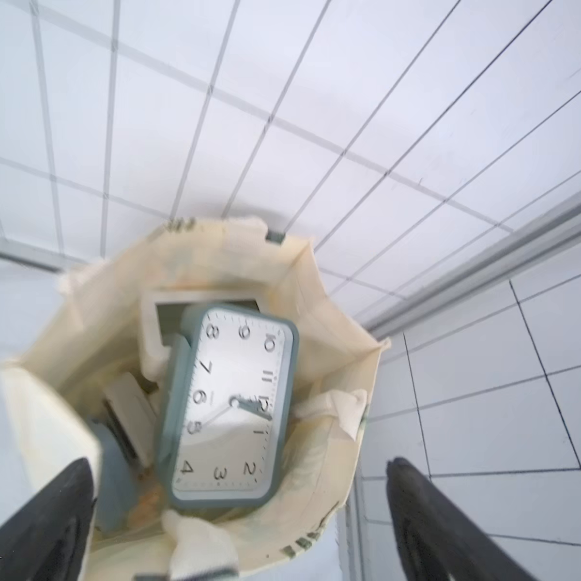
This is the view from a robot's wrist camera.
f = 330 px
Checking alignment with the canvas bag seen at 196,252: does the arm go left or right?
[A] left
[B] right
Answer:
A
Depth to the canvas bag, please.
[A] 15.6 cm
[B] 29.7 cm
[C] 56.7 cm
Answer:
B
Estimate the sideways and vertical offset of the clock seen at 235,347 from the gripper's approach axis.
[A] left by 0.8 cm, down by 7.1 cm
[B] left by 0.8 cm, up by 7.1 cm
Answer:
A
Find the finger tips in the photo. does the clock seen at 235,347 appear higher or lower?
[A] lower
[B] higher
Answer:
B
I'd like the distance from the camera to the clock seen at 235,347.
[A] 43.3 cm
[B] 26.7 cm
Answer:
B
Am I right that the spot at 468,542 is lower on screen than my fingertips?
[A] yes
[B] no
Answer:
A
